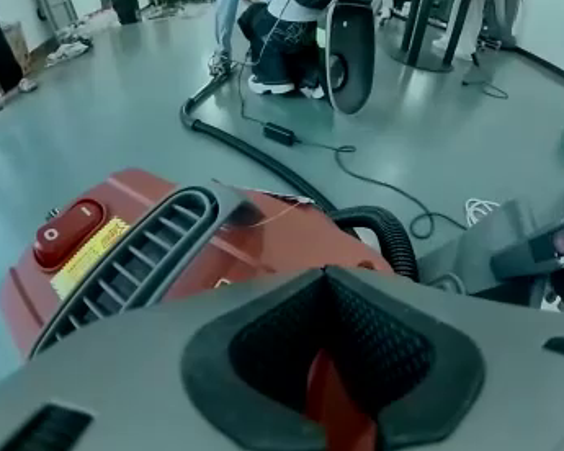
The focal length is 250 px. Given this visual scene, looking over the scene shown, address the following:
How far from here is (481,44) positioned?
189.8 centimetres

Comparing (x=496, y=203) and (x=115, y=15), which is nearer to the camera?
(x=496, y=203)

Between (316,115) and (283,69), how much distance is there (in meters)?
0.254

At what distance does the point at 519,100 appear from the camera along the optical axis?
1106 mm

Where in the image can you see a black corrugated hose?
(378, 227)

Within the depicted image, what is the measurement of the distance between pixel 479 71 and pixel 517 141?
4.023ft

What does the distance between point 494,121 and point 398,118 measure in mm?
617

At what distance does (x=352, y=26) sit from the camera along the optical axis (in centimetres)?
69.2

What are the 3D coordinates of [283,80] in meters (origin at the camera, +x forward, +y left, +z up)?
(0.961, 0.009, 0.626)

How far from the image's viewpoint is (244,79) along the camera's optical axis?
116.4 cm

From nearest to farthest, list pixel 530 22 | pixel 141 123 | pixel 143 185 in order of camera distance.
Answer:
pixel 143 185 → pixel 141 123 → pixel 530 22

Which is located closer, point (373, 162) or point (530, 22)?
point (373, 162)

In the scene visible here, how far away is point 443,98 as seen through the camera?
107.5cm

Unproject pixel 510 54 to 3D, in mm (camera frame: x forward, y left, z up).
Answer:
(2003, -3235, 2204)

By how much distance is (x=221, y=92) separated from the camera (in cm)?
108.1

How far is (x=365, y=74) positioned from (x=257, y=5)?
0.570 meters

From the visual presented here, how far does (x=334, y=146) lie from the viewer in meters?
0.819

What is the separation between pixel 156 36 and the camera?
6.344 feet
